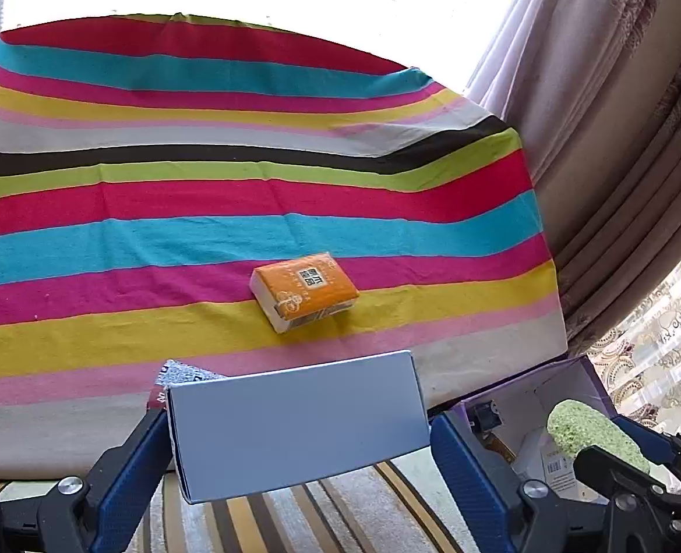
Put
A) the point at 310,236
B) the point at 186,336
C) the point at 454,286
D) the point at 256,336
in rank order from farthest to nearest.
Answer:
the point at 454,286, the point at 310,236, the point at 256,336, the point at 186,336

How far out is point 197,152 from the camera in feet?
1.33

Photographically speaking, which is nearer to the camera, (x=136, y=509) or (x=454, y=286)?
(x=136, y=509)

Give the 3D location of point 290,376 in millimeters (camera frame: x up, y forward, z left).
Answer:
(-30, 103, 14)

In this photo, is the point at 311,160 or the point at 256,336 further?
the point at 311,160

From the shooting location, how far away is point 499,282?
0.45 m

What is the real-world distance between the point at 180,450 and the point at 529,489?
0.299ft

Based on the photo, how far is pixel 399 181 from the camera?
20.99 inches

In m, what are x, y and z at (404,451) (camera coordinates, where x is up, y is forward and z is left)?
(-0.056, 0.106, -0.022)

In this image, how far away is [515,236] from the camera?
49.0cm

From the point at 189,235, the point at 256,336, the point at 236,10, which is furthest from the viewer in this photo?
the point at 236,10

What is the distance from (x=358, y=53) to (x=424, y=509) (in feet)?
2.39

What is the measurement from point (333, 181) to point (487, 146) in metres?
0.26

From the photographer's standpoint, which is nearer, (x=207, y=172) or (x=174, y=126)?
(x=207, y=172)

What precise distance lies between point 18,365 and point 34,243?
12.4 centimetres

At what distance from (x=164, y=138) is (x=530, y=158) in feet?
1.84

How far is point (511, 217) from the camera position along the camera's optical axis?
0.49 meters

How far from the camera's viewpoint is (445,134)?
21.21 inches

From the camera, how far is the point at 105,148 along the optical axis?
35.4 cm

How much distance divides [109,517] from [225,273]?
24.8cm

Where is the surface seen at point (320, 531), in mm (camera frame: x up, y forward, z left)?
(-114, 132, 6)

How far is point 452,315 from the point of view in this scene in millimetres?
367

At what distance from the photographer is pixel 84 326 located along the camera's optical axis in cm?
20.9
